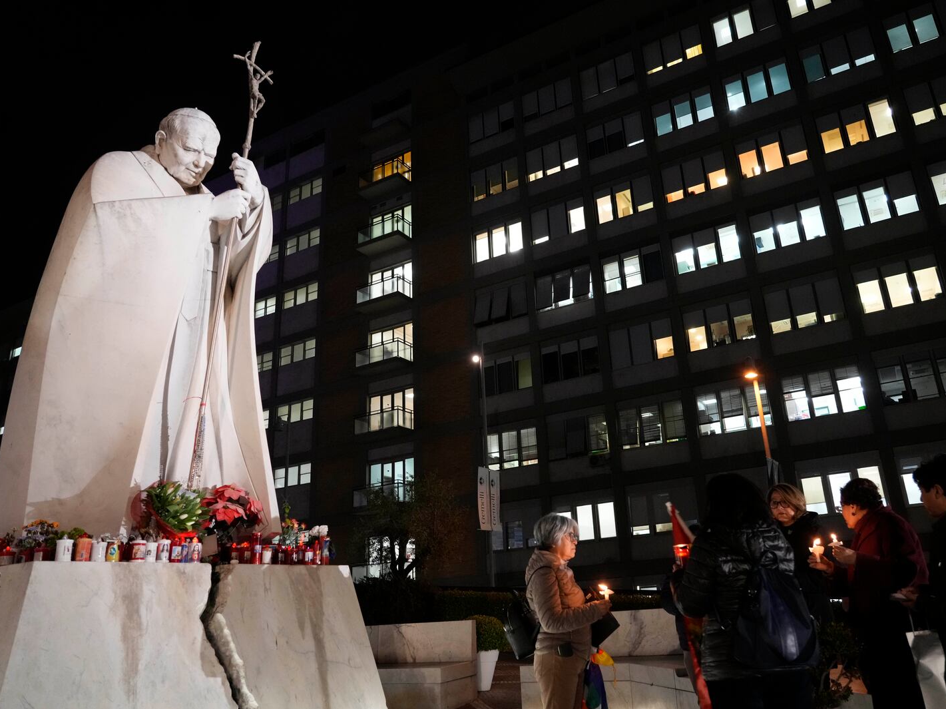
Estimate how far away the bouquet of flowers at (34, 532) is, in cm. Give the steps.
Opposite edges: (16, 538), (60, 535)
Physical size: about 30.7 cm
Apparent size = sqrt((60 - 16)^2 + (538 - 535)^2) = 44 px
Focal length: about 660 px
Depth = focal length * physical size / apparent size = 660 * 30.7 / 44 = 460.5 cm
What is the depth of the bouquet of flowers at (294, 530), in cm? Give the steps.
Opposite edges: (285, 510), (285, 545)
Physical size: about 34.4 cm
Apparent size = 545 - 510 = 35 px
Depth = focal length * physical size / apparent size = 660 * 34.4 / 35 = 648.7 cm
